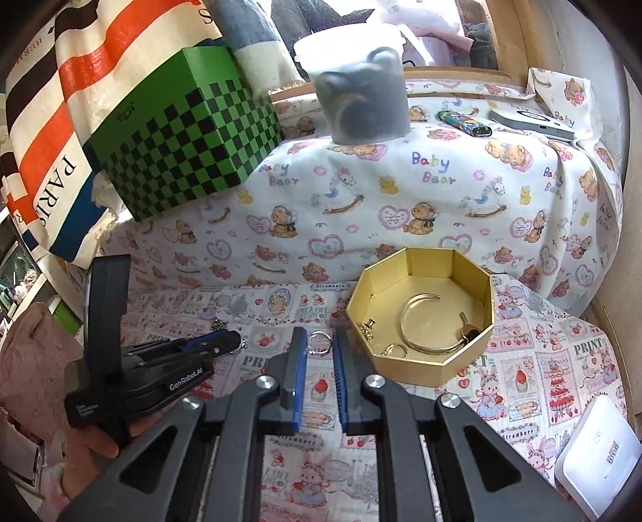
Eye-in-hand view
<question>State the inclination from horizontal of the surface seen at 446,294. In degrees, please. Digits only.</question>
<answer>4</answer>
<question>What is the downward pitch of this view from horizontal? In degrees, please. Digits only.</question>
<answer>37</answer>
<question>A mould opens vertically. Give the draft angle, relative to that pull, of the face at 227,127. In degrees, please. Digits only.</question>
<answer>0</answer>
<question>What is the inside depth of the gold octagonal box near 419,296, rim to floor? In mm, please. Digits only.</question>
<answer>38</answer>
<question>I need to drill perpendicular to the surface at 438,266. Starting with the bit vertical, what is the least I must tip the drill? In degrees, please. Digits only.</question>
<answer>90</answer>
